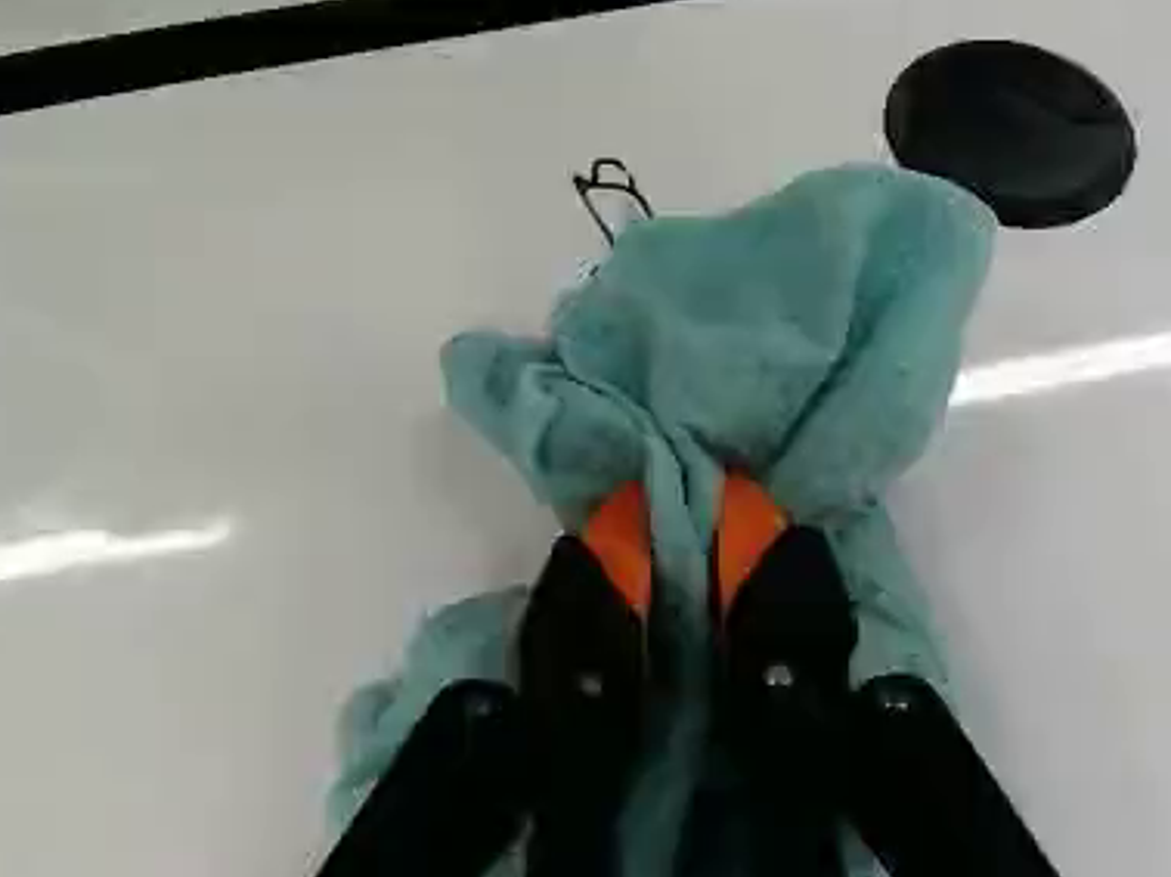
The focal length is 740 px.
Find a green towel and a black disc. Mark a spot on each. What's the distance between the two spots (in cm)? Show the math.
Green towel: pixel (769, 339), depth ≈ 16.8 cm
Black disc: pixel (1011, 122), depth ≈ 27.3 cm
Offset across the image ≈ 13.4 cm
Depth offset = 27.3 − 16.8 = 10.5 cm
Total distance = √(offset across the image² + depth offset²) = √(13.4² + 10.5²) = 17.0 cm
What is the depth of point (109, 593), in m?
0.20
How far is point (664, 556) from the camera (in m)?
0.14
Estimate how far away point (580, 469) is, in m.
0.16
